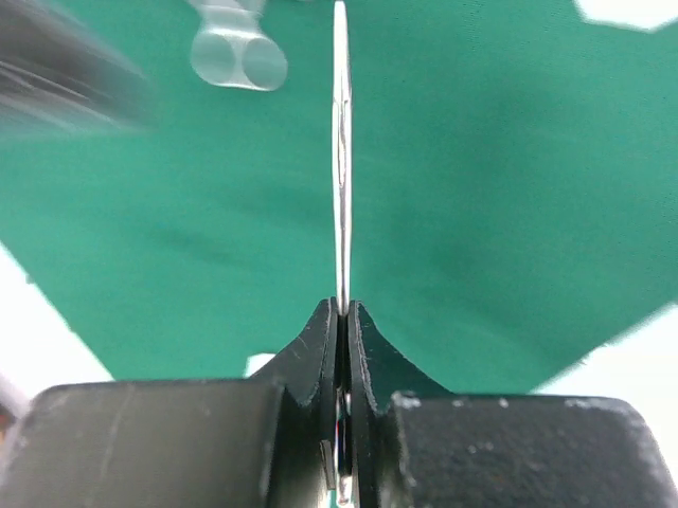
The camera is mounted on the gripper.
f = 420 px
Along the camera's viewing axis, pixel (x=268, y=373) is 3.3 in out.
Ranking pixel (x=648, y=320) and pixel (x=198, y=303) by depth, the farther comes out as pixel (x=198, y=303).
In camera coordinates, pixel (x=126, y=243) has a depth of 10.2 in.
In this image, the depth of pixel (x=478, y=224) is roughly 7.0 in.
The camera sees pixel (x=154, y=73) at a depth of 8.5 in.
